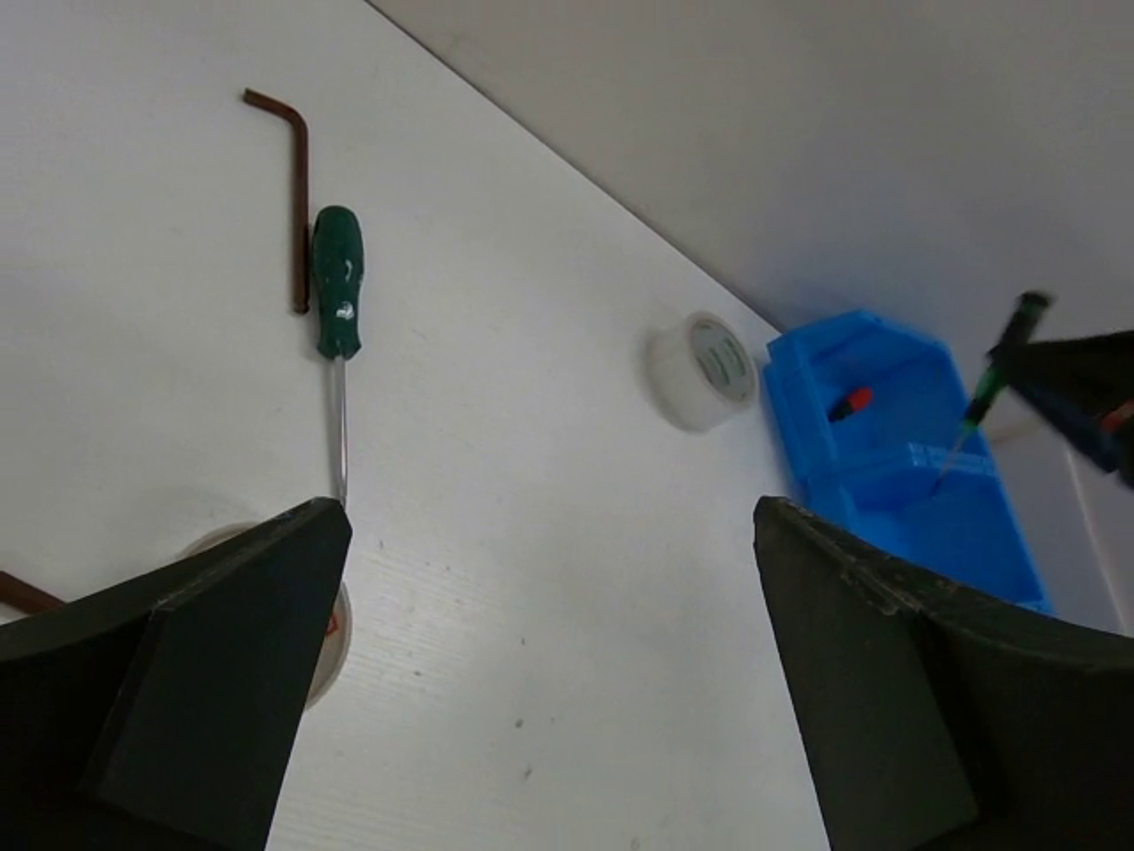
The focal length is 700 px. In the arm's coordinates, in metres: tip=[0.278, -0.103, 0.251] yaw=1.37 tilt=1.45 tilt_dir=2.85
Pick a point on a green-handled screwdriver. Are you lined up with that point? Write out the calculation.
Green-handled screwdriver: pixel (337, 238)
Where the gripper would land if lowered straight down: (233, 685)
Gap right in the image ≈ -0.007 m, after correcting for the viewing angle (in raw pixels, the point is right of the landing spot)
Gap up in the image ≈ 0.252 m
Image right, in the arm's axes = (cos(yaw), sin(yaw)) = (cos(1.37), sin(1.37)) = (0.199, 0.980)
Image up, in the arm's axes = (-sin(yaw), cos(yaw)) = (-0.980, 0.199)
Move = gap right × image right + gap up × image up = -0.007 × (0.199, 0.980) + 0.252 × (-0.980, 0.199) = (-0.248, 0.043) m
Goal = tip + move = (0.278, -0.103) + (-0.248, 0.043) = (0.030, -0.060) m
Distance to move = √((-0.248)² + 0.043²) = 0.252 m
Lined up (within 0.02 m)? 0.252 ≥ 0.02, so no
